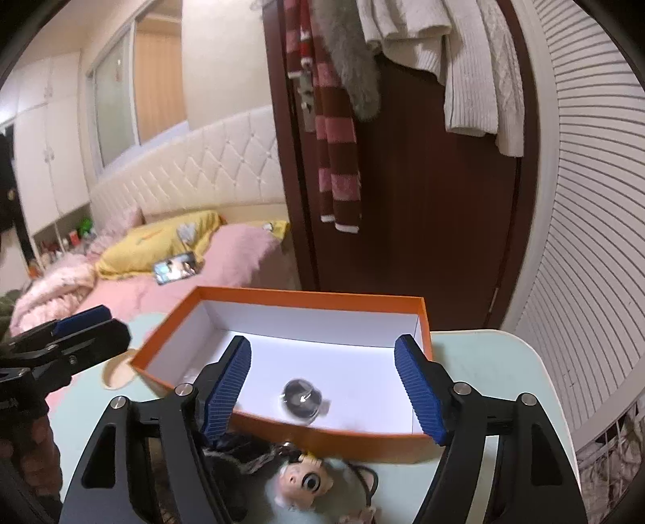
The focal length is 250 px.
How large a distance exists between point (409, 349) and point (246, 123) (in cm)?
85.7

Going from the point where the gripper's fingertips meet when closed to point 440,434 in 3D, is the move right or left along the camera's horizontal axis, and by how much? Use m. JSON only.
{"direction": "right", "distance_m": 0.036}

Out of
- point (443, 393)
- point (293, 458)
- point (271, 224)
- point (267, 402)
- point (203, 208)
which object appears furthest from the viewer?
point (203, 208)

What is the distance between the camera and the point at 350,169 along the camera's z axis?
59.7cm

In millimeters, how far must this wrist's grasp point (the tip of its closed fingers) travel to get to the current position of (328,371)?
115

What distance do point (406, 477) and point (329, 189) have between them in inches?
25.36

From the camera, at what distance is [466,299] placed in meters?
0.772

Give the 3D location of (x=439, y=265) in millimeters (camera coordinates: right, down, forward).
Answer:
(380, -29, 746)

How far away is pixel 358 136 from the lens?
24.47 inches

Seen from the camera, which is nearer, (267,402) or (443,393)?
(443,393)

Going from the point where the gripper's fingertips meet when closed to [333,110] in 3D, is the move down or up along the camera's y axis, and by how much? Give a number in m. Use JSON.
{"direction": "up", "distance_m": 0.440}

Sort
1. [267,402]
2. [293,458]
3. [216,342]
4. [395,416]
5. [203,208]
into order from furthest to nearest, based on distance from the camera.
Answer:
[203,208], [216,342], [267,402], [395,416], [293,458]

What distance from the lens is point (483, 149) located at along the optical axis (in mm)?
517

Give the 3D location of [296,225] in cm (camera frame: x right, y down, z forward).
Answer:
(-9.0, -16.4, 83.8)

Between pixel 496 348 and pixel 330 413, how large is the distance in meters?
0.191

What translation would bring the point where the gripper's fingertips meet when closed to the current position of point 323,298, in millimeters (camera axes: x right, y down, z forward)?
(0, -14, 97)

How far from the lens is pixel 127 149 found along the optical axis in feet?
3.110

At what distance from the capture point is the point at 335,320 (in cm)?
23.7

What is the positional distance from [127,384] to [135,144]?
1.334m

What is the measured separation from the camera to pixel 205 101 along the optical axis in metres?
0.696

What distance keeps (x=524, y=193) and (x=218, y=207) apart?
3.537 ft

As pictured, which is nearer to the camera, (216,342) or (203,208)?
(216,342)

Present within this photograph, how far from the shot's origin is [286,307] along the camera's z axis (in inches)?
9.56

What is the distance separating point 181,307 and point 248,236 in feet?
1.881

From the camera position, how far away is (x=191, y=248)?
728mm

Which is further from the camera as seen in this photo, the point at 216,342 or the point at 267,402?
the point at 216,342

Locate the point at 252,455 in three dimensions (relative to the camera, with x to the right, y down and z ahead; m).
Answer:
(-0.049, 0.128, 0.136)
